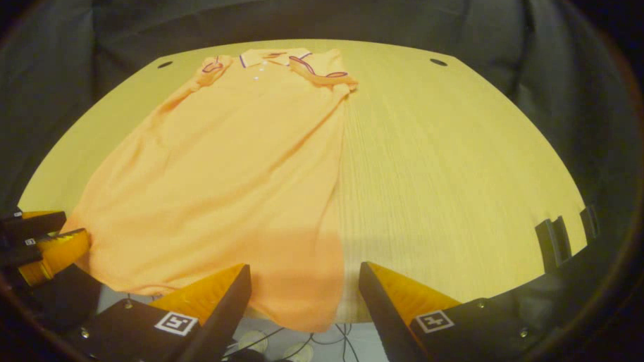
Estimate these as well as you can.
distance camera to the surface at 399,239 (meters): 0.180
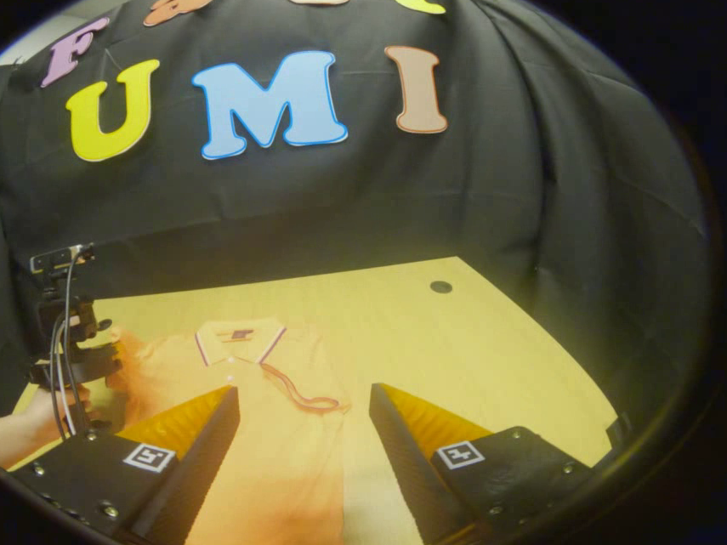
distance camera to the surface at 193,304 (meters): 0.525
